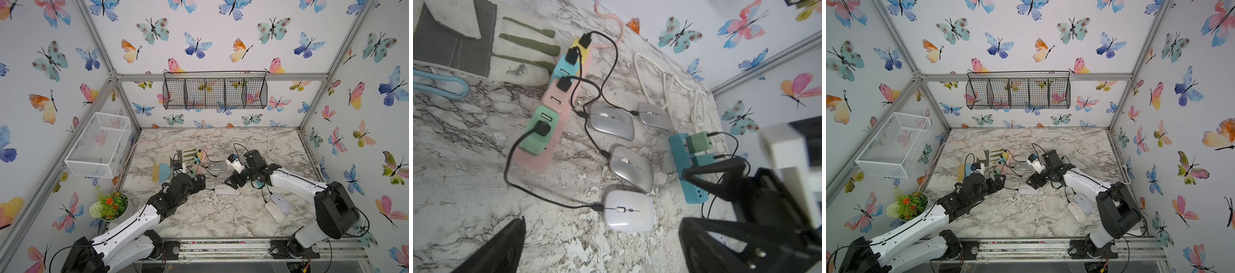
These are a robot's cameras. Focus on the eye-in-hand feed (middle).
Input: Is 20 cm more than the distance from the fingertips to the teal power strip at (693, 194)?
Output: no
